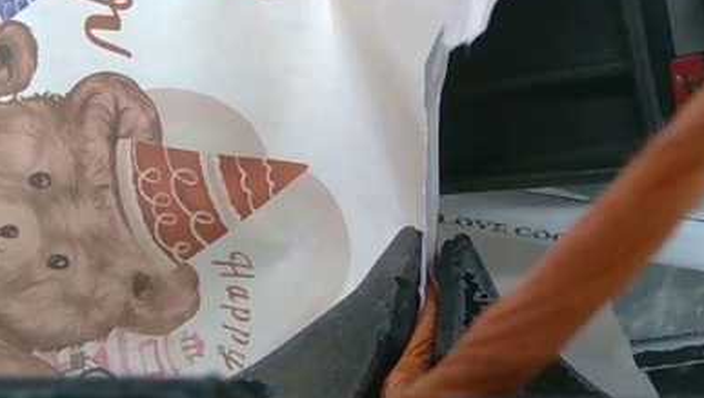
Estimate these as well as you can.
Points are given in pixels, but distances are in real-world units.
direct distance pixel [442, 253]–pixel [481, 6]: 54 millimetres
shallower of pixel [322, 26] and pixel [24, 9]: pixel [322, 26]
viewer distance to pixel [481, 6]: 154 millimetres
